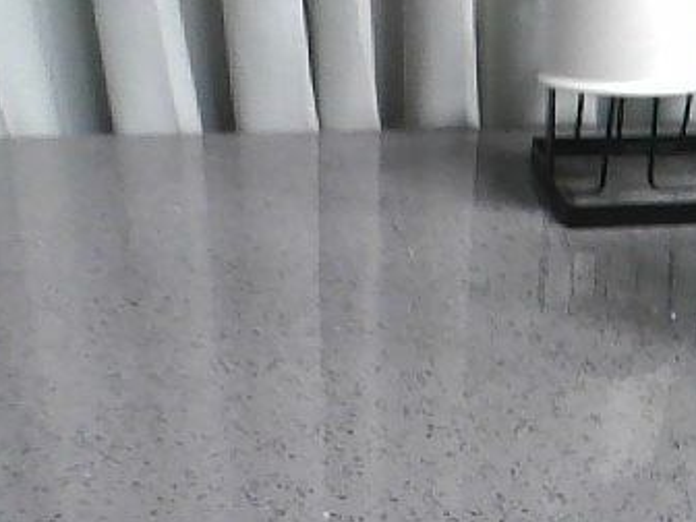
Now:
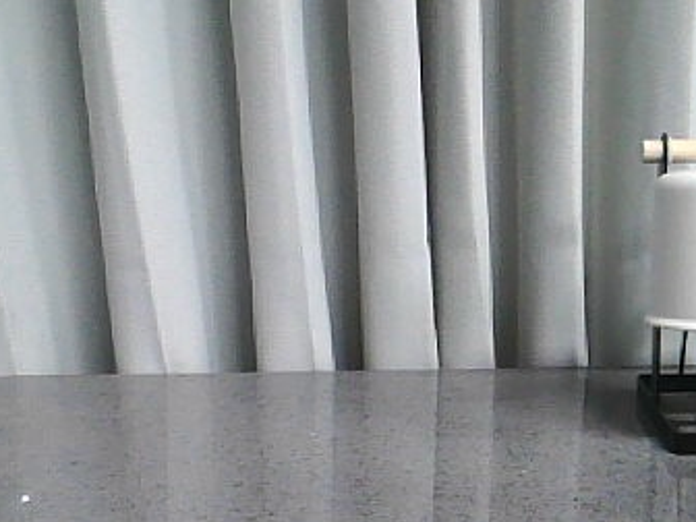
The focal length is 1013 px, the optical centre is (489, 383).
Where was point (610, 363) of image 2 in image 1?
[502, 122]
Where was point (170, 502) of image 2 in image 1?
[18, 291]
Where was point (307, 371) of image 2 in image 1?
[171, 133]
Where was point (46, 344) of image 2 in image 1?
out of view
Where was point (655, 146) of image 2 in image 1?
out of view
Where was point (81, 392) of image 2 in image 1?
out of view
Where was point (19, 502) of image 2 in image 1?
out of view
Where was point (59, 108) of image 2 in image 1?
out of view
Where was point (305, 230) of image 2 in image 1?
out of view
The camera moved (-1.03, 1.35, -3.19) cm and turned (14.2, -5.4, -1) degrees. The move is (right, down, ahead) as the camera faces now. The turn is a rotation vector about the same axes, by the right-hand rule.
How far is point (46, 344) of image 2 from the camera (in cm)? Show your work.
Match in image 1: out of view, so can't triangulate
Depth ≈ 78.8 cm
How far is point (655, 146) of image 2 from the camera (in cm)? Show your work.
Match in image 1: out of view, so can't triangulate
Depth ≈ 61.5 cm
